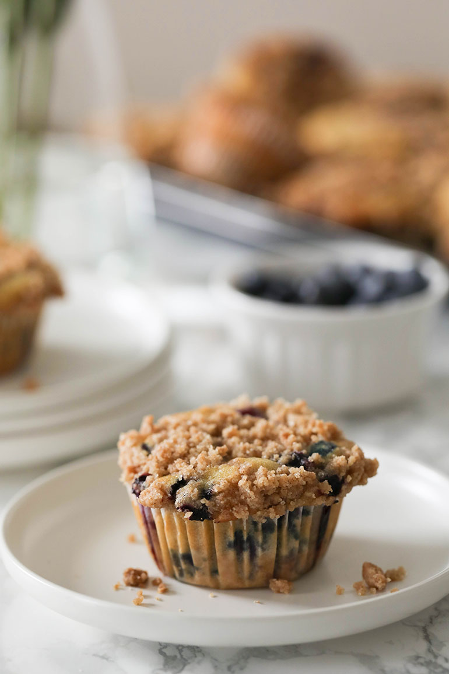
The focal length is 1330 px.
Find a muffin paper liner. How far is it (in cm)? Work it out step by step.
Location: (236, 544)
Endpoints: (149, 547), (329, 542)
Apparent span = sqrt((329 - 149)**2 + (547 - 542)**2) = 180 px
Real span ~ 5.5 cm
Distance = focal length * real span / apparent span = 1330 * 5.5 / 180 = 40.6 cm
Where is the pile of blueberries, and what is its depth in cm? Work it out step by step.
Location: (335, 286)
Endpoints: (238, 288), (427, 283)
Apparent span = sqrt((427 - 238)**2 + (288 - 283)**2) = 189 px
Real span ~ 8.3 cm
Distance = focal length * real span / apparent span = 1330 * 8.3 / 189 = 58.4 cm
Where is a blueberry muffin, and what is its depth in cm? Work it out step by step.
Location: (239, 489)
Endpoints: (130, 497), (375, 473)
Apparent span = sqrt((375 - 130)**2 + (497 - 473)**2) = 246 px
Real span ~ 7.6 cm
Distance = focal length * real span / apparent span = 1330 * 7.6 / 246 = 41.1 cm
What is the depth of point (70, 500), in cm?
45.0
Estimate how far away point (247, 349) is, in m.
0.57
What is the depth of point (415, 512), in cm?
44.2
